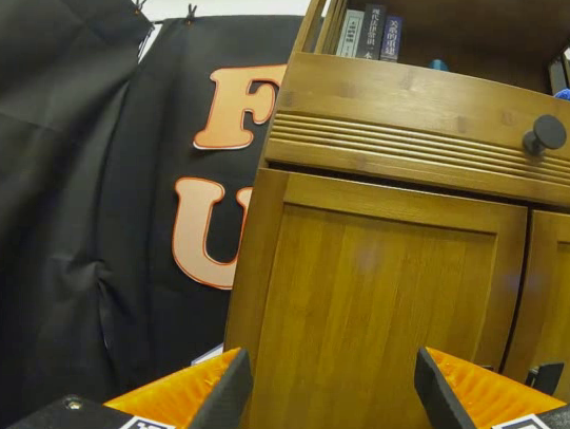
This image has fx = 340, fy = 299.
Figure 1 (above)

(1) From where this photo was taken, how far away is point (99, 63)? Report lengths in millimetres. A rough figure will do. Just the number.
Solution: 867
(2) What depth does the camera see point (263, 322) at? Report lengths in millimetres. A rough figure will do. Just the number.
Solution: 305
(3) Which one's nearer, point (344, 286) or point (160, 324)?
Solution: point (344, 286)
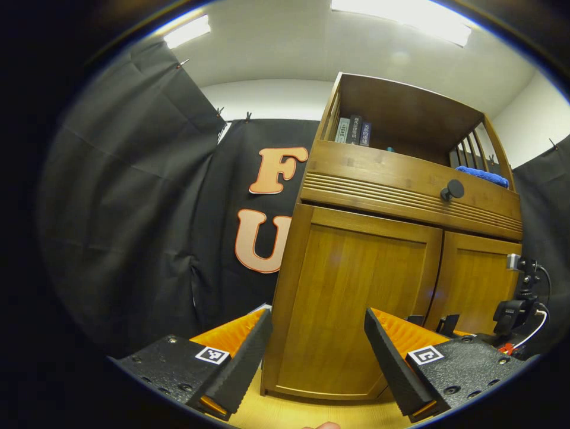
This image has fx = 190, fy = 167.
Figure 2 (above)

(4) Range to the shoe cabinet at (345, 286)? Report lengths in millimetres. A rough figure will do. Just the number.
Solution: 275
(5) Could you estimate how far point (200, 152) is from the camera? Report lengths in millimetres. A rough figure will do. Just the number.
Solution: 981
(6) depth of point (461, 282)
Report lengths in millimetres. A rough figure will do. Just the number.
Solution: 213
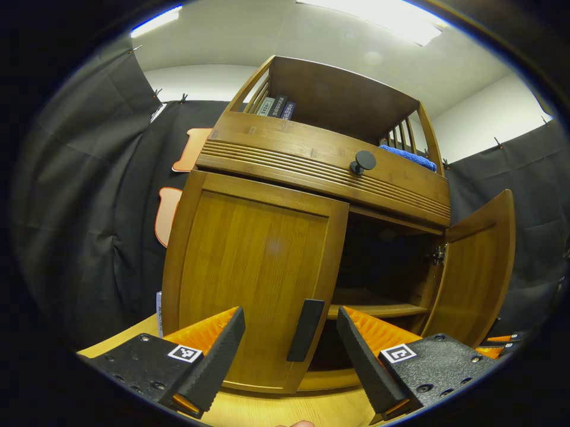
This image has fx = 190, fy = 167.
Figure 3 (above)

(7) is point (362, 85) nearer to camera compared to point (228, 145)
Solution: No.
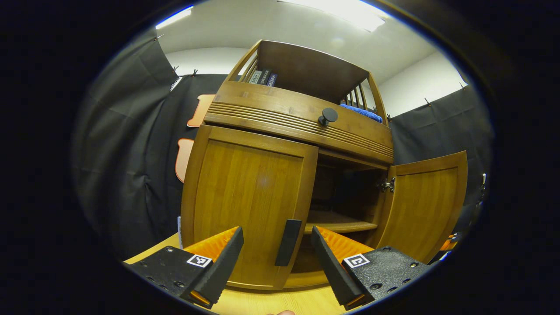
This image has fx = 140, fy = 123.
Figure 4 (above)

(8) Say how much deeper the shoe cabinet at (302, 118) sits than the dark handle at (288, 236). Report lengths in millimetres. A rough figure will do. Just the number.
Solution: 72
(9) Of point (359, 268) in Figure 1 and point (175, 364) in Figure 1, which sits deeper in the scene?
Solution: point (175, 364) in Figure 1
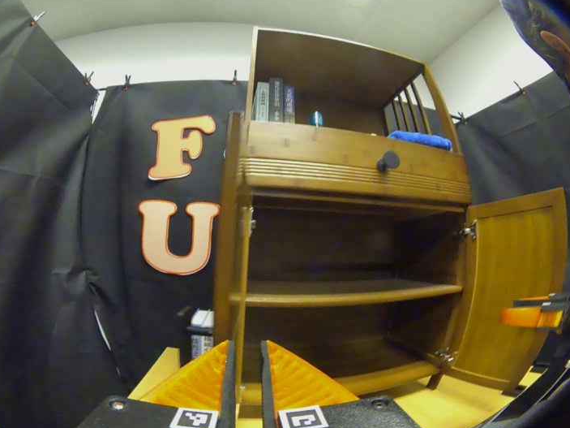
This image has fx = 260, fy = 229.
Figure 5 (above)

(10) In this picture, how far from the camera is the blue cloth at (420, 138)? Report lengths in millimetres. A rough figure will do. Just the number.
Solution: 586
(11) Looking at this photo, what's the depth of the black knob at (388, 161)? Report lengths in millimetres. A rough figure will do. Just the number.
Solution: 476
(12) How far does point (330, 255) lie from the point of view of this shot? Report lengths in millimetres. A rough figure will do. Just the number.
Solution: 795
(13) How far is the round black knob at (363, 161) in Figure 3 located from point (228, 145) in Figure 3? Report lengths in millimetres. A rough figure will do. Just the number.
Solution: 236
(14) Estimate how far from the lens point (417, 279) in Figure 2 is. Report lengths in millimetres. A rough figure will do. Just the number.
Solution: 247
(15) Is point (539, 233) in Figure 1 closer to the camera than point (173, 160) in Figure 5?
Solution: Yes.
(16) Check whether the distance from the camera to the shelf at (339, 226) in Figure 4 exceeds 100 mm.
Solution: Yes.
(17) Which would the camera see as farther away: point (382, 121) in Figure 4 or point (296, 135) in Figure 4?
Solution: point (382, 121) in Figure 4
